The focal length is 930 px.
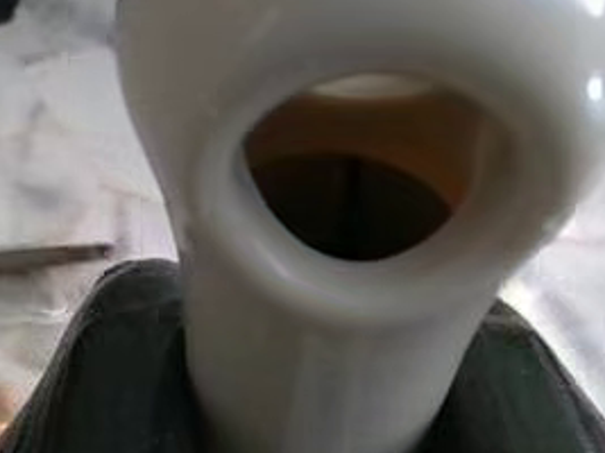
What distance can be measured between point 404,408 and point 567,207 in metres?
0.02

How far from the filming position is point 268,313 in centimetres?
6.0

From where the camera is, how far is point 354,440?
68 mm

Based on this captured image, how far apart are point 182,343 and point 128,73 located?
2.5cm

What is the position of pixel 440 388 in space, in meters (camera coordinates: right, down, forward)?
(0.010, 0.012, 0.069)

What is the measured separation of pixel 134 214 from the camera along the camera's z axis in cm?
100.1

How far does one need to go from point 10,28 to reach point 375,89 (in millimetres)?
1125

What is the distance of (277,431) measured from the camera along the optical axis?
68 millimetres

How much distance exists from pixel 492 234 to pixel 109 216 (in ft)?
3.12

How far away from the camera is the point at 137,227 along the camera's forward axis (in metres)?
0.99

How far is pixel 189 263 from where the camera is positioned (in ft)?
0.20

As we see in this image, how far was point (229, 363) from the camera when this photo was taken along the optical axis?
0.07m

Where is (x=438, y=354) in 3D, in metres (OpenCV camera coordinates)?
(0.009, 0.009, 0.064)

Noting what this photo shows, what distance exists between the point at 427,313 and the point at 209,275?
0.047ft

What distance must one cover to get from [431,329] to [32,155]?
985 mm

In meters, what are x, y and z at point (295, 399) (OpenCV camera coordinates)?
(0.000, 0.012, 0.065)

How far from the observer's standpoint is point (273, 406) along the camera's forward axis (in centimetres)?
6.6

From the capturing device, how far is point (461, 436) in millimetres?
72
